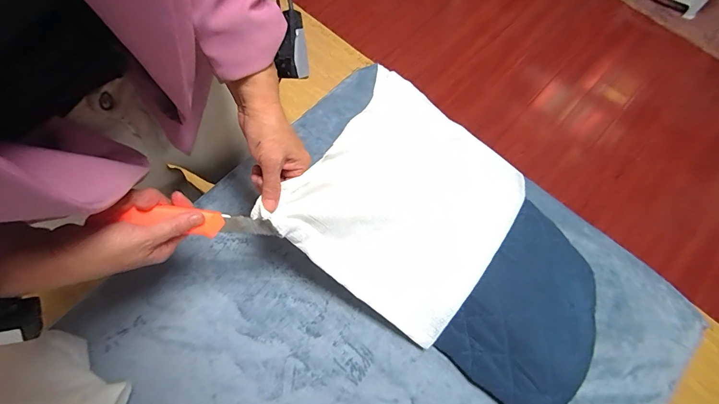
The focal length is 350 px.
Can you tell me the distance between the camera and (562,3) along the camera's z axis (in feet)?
5.615

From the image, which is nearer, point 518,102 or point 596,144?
point 596,144

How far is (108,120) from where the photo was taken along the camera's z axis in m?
0.358

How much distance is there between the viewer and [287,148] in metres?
0.393

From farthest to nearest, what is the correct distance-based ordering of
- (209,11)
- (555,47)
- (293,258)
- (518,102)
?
1. (518,102)
2. (555,47)
3. (293,258)
4. (209,11)

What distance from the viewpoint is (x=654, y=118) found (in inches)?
66.43

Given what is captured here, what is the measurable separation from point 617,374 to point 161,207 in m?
0.619

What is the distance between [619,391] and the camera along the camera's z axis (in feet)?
1.566

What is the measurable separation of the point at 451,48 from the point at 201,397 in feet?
7.436

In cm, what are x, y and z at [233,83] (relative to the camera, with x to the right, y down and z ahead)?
(-13.5, -12.6, 37.6)

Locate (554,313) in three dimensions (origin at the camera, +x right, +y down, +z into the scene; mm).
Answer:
(253, 145, 459)

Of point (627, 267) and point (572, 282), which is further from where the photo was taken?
point (627, 267)

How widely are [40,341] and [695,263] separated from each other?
6.833 ft

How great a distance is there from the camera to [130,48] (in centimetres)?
25.2

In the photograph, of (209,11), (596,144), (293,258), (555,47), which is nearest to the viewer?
(209,11)

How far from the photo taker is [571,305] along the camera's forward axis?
0.464m

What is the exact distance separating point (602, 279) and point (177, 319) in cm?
61.7

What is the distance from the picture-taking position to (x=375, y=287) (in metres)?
0.470

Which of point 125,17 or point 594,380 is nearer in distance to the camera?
point 125,17

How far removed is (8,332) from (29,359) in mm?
157

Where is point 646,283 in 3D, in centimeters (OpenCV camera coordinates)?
(43.5, 12.3, 53.5)

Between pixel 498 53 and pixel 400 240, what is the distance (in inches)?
77.48

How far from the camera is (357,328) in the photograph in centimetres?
49.7
